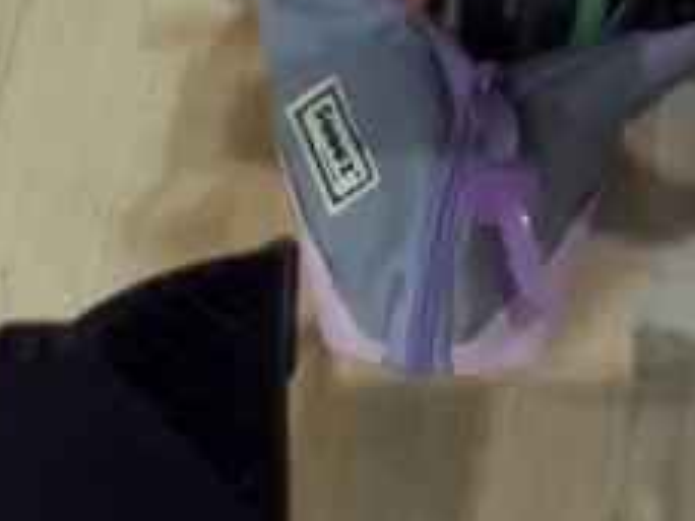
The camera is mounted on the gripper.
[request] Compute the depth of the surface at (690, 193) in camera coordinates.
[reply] ~37.3cm
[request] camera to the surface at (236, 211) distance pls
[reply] ~37.9cm
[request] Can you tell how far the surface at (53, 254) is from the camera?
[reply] ~37.9cm
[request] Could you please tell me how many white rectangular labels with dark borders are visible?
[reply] One
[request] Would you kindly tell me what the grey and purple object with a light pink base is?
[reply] A zippered pouch
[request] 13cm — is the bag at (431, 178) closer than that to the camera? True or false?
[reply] False
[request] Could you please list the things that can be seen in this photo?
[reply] A grey and purple zippered pouch with some items inside it, a dark gripper part, and a light wood-look surface are in view.
